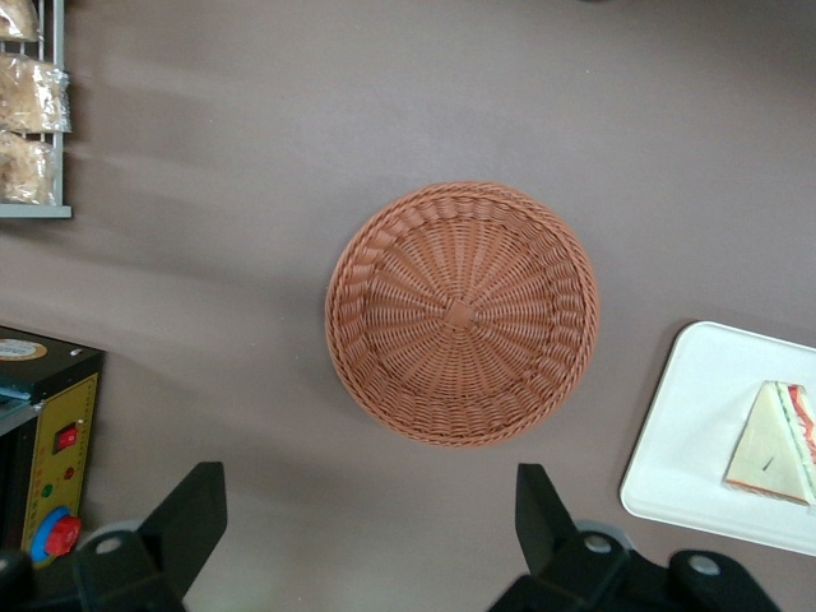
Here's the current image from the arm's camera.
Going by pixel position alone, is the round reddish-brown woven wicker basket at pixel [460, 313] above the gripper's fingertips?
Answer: yes
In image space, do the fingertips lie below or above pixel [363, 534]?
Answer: above
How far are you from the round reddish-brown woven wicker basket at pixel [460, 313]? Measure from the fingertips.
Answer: 16.3 inches
